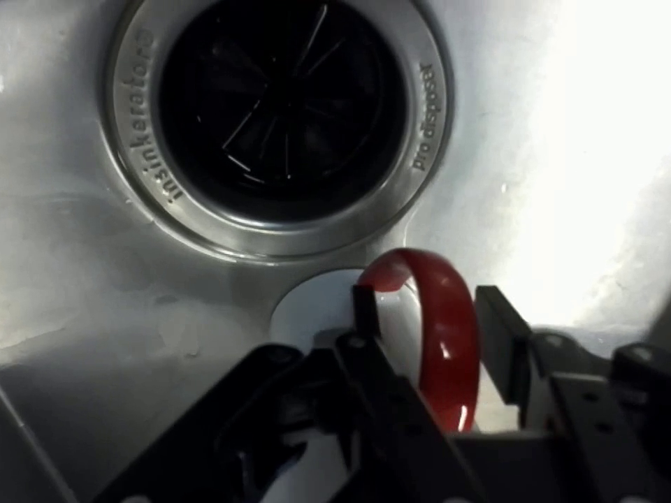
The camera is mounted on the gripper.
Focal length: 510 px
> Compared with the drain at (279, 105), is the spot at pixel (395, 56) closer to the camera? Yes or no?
Yes
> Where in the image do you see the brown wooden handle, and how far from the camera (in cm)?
I can't see the brown wooden handle here.
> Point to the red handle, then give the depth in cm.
(451, 343), 13 centimetres
